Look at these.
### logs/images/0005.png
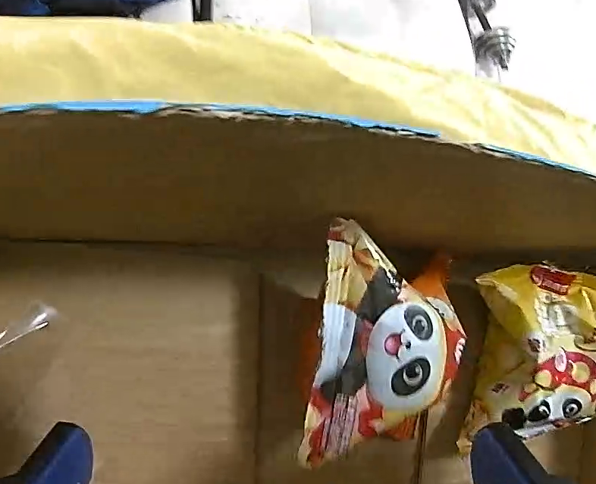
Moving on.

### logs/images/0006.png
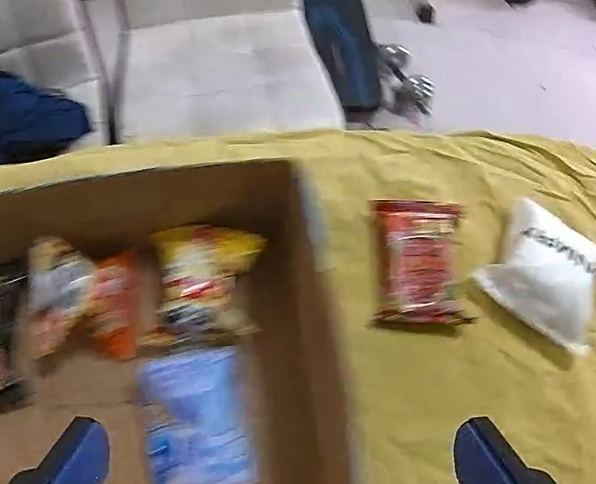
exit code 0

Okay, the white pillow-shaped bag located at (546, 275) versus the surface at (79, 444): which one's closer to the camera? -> The nearer one is the surface at (79, 444).
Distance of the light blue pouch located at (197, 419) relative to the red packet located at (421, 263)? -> Straight line: 21.8 cm.
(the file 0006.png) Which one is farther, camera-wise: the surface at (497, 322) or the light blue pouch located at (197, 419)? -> The farther one is the surface at (497, 322).
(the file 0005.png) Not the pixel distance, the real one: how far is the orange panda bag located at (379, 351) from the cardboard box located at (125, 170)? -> Around 10.1 cm, point to point.
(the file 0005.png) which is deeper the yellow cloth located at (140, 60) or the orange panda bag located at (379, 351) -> That's the yellow cloth.
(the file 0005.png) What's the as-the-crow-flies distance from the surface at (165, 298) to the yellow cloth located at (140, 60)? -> Around 11.9 cm.
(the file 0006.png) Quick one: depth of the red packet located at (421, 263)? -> About 37.9 cm.
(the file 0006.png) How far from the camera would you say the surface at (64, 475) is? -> 8.2 cm.
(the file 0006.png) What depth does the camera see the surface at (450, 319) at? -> Close to 36.7 cm.
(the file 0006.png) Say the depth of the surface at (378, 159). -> 43.7 cm, roughly.
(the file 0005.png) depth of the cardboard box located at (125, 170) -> Depth: 12.3 cm.
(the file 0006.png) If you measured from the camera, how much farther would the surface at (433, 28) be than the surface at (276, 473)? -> by 133.6 cm
